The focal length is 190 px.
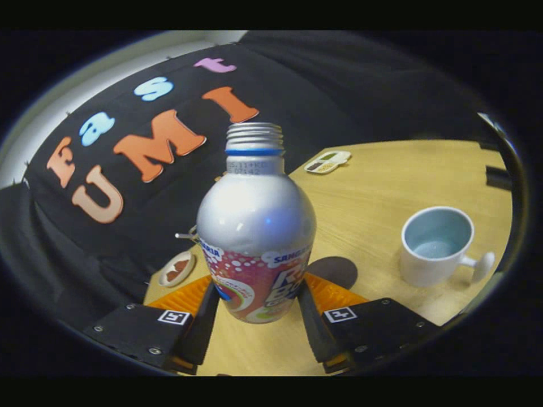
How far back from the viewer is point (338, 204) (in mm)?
379

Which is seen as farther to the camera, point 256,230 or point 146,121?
point 146,121

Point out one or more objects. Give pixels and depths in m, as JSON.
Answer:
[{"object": "light wooden table", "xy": [382, 186], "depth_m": 0.331}]

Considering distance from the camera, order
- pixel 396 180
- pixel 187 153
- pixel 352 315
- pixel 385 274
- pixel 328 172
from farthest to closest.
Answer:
1. pixel 187 153
2. pixel 328 172
3. pixel 396 180
4. pixel 385 274
5. pixel 352 315

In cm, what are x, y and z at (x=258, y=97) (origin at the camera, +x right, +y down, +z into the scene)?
(-4.0, -53.5, 68.8)

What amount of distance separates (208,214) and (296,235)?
42mm

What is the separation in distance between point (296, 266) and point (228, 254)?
0.037 meters

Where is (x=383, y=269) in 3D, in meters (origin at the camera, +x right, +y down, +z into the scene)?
(0.156, 0.099, 0.203)

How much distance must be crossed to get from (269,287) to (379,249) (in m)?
0.216

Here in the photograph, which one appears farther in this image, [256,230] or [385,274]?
[385,274]

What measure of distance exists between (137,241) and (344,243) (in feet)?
2.936

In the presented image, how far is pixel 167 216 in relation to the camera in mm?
739

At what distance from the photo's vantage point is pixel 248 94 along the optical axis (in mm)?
670

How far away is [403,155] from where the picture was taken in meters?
0.362

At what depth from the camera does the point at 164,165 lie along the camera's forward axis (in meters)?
0.674

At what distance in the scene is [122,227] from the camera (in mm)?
673

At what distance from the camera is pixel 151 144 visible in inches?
24.66

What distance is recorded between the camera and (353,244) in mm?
276
